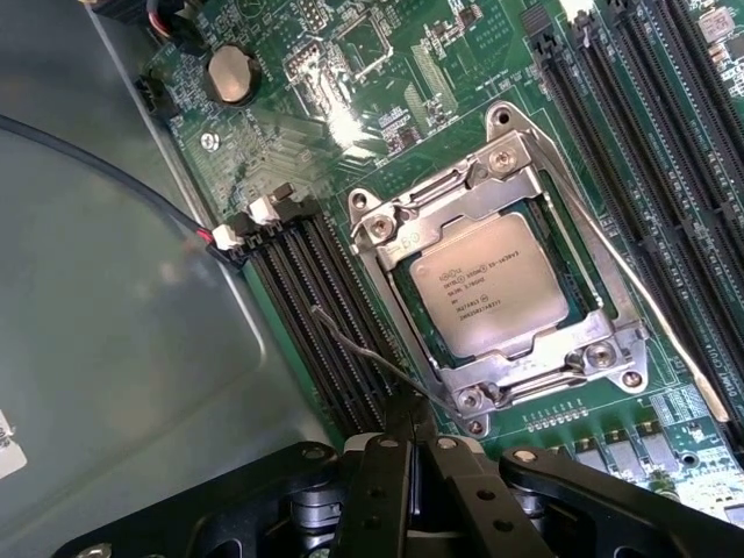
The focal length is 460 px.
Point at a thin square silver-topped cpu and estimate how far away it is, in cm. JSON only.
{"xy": [486, 284], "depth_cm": 15.1}
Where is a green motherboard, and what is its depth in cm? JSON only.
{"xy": [407, 76], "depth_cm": 15.3}
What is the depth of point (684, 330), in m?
0.137
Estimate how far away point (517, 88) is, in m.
0.142
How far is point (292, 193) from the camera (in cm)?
17.8
